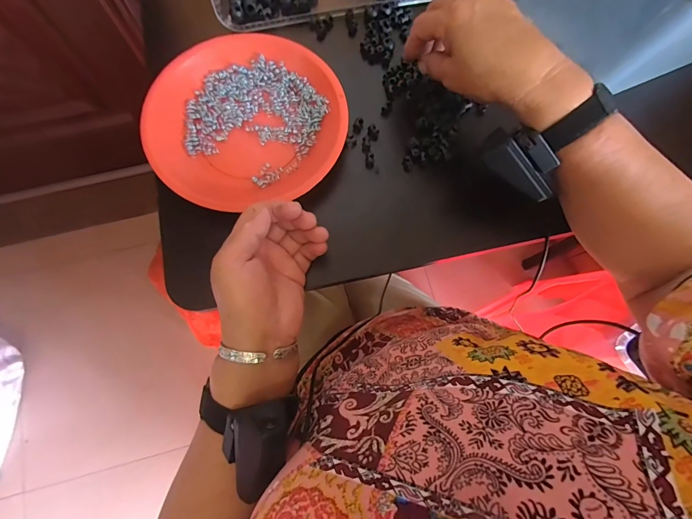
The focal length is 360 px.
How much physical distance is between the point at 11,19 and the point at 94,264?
2.794 ft

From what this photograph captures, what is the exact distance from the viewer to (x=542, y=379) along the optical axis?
203 mm

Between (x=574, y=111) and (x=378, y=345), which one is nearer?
(x=574, y=111)

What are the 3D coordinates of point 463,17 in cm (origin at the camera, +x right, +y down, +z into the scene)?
(9.1, -18.9, 27.7)

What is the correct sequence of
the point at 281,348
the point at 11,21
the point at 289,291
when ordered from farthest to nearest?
the point at 11,21 > the point at 289,291 > the point at 281,348

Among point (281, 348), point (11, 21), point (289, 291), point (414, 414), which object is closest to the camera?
point (414, 414)

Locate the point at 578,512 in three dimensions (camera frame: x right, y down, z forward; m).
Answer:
(0.097, 0.105, 0.148)

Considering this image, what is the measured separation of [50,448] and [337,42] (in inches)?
53.56

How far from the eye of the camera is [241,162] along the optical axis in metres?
0.360

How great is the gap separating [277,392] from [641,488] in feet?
0.713

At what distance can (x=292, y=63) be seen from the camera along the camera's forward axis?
373 millimetres

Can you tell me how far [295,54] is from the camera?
370 mm

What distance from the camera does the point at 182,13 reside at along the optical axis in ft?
1.782

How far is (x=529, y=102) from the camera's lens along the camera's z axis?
277 mm

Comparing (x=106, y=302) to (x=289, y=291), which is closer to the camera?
(x=289, y=291)

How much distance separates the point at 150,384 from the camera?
143.6cm

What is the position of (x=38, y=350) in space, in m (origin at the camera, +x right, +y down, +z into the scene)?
(-0.958, 0.285, 1.109)

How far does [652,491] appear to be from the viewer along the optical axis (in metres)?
0.143

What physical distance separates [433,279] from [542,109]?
0.845 m

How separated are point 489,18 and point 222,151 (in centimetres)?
26.3

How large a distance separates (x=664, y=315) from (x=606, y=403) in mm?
117

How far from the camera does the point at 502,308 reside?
99.0 cm
